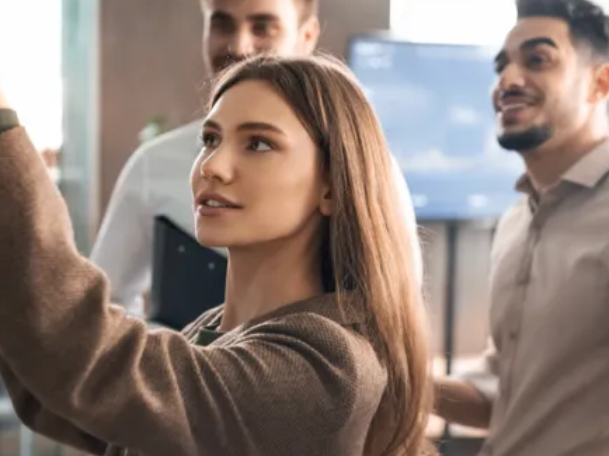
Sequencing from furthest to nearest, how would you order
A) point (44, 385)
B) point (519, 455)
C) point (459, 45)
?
point (459, 45) > point (519, 455) > point (44, 385)

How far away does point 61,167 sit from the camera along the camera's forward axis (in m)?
2.92

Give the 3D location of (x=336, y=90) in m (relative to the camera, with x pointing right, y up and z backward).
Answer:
(0.03, 0.14, -1.18)

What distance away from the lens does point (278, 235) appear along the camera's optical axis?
1130 millimetres

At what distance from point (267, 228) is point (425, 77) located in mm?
4222

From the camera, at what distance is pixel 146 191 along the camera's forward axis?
2144mm

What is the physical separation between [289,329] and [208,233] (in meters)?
0.14

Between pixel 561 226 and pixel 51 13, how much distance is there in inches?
52.4

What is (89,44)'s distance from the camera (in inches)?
156

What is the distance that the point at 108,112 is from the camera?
17.6 ft

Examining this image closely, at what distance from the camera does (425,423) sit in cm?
121

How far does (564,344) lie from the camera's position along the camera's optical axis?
6.06ft

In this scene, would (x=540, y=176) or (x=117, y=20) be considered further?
(x=117, y=20)

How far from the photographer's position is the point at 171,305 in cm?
201

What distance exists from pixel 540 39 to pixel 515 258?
15.4 inches

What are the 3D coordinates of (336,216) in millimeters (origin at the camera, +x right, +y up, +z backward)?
(32, 11, -1150)

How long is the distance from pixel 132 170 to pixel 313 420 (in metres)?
1.24

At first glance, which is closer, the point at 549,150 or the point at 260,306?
the point at 260,306

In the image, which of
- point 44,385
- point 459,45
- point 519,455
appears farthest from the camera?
point 459,45

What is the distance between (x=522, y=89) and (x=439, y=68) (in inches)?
129

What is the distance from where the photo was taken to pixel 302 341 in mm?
1033

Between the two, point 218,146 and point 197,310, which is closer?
point 218,146

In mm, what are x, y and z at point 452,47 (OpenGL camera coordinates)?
(680, 831, -5240)
